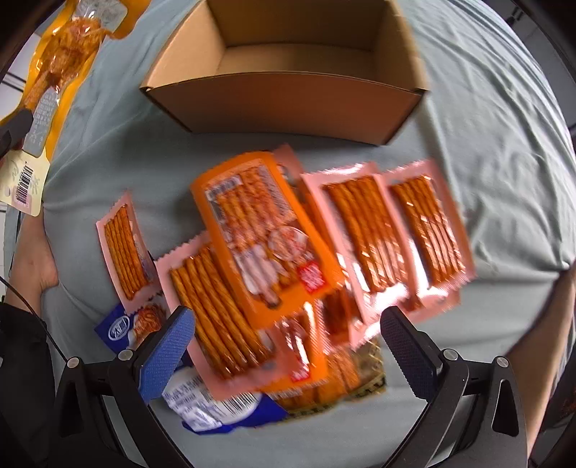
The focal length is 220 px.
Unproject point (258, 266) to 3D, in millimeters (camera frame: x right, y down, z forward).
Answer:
(-19, 14, 139)

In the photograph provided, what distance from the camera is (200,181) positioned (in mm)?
151

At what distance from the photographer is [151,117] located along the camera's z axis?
201 millimetres

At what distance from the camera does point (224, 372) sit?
131 mm

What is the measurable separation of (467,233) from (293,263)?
16.4 centimetres

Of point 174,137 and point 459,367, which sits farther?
point 174,137

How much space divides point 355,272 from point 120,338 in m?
0.22

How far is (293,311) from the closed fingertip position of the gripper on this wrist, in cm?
0.7

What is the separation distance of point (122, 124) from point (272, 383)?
0.34m

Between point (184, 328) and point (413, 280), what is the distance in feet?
0.50

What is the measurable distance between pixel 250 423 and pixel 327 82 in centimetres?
23.9

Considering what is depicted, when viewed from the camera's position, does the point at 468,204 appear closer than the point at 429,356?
No

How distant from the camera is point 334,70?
17.8 centimetres

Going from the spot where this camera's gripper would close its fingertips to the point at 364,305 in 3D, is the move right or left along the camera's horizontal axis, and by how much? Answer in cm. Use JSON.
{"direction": "right", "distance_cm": 5.0}

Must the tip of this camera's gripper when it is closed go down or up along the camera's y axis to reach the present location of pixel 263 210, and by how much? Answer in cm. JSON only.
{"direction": "up", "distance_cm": 5.9}

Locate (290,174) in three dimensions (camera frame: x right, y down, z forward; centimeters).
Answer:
(0.1, -5.2, 16.1)

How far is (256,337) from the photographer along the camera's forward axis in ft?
0.44

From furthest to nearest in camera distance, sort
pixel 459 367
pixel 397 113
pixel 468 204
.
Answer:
pixel 468 204 → pixel 397 113 → pixel 459 367

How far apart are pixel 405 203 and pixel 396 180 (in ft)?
0.07

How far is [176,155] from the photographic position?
199 millimetres

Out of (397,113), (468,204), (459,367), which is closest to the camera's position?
(459,367)

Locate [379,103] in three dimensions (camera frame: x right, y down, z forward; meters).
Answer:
(0.055, -0.086, 0.109)

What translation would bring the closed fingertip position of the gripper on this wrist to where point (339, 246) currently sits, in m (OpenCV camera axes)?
(0.032, -0.035, 0.016)

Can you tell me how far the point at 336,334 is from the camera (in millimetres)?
144

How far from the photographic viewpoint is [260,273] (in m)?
0.14

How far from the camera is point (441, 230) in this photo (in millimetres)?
150

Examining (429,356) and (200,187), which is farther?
(200,187)
